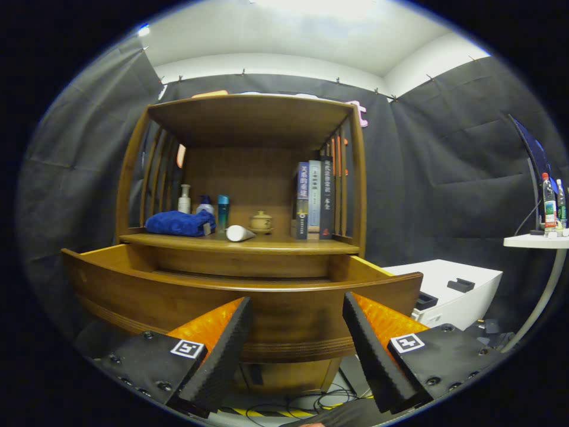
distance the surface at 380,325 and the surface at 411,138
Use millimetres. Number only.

1703

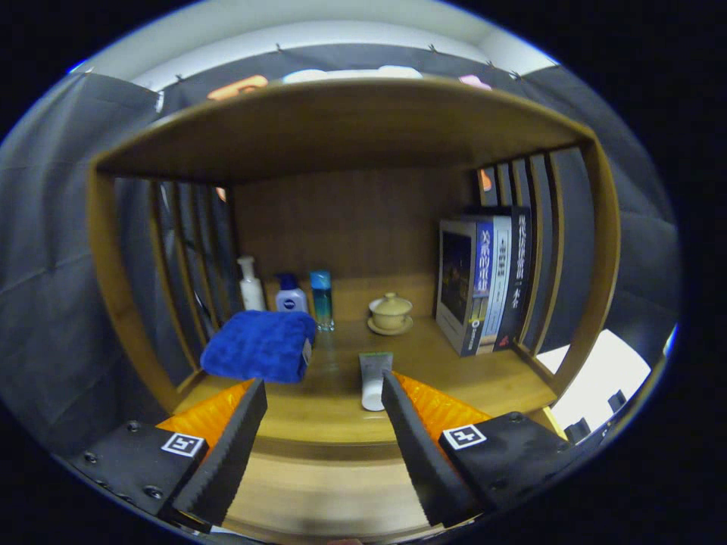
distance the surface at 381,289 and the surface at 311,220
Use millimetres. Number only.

225

